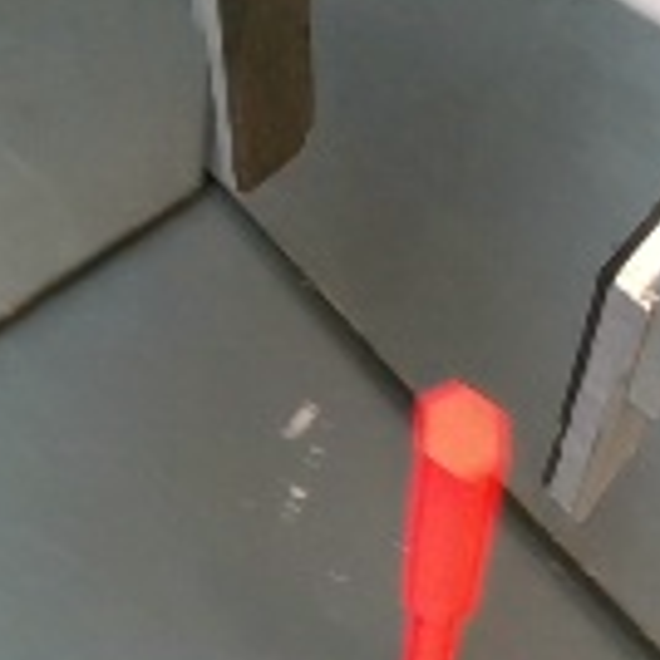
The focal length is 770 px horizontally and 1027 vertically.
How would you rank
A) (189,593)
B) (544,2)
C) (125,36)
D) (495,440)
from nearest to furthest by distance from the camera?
(495,440) < (189,593) < (544,2) < (125,36)

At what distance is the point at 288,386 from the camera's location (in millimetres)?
329

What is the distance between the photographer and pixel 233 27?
146 millimetres

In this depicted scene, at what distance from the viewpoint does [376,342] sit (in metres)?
0.330

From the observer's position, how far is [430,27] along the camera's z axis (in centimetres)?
33.2

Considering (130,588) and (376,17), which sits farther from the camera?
(376,17)

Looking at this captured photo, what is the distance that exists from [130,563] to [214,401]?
0.065 m

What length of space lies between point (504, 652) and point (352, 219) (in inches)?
6.13

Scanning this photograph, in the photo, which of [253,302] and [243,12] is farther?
[253,302]

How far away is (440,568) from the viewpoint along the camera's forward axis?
0.201m

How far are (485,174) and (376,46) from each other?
0.235 ft

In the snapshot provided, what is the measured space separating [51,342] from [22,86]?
8.6cm

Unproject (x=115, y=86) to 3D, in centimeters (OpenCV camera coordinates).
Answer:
(-9.9, -8.4, 37.4)

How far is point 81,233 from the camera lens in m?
0.364

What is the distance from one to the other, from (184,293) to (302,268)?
0.055 m

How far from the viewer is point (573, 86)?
0.965 feet

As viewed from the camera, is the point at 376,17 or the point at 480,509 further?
the point at 376,17

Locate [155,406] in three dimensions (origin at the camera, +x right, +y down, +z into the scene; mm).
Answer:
(-72, 24, 324)

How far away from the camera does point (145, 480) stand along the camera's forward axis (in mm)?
303

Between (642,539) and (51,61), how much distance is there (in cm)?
29.1

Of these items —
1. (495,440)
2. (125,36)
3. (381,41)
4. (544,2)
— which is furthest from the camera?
(125,36)

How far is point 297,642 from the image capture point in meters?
0.263

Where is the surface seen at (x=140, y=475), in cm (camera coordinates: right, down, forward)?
(-7.4, 4.3, 30.4)
